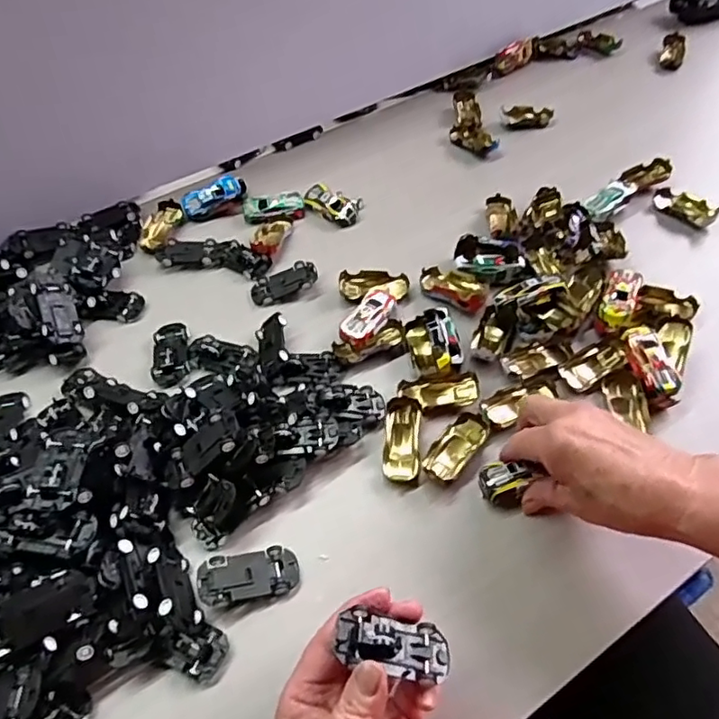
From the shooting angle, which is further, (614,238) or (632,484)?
(614,238)

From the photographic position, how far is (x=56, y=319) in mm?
498

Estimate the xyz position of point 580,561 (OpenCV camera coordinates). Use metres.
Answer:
(0.151, 0.138, 0.406)

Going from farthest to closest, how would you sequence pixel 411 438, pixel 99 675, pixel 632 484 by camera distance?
1. pixel 411 438
2. pixel 99 675
3. pixel 632 484

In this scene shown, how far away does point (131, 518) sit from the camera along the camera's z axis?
394 millimetres

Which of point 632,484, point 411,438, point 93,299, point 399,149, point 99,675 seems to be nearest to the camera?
point 632,484

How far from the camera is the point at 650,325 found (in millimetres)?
497

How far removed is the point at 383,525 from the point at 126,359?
0.266 meters

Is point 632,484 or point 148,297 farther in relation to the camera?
point 148,297

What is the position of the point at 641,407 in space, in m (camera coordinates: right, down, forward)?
(0.218, 0.037, 0.460)

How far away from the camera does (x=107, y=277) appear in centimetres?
54.6

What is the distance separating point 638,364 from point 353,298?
0.244 m

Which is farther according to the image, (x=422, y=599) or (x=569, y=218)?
(x=569, y=218)

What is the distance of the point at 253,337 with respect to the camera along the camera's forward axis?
519mm

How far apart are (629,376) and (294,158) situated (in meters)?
0.437

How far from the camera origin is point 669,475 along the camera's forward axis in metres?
0.334

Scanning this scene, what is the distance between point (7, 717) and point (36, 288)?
0.320 m

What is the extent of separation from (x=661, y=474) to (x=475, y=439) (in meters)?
0.144

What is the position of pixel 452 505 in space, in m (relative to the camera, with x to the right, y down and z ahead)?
(0.067, 0.104, 0.425)

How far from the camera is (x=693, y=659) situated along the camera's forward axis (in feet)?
1.609

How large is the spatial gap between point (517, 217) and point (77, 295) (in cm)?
42.6

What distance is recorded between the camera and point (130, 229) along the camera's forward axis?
60.9 cm

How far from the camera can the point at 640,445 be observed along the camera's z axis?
35.2cm
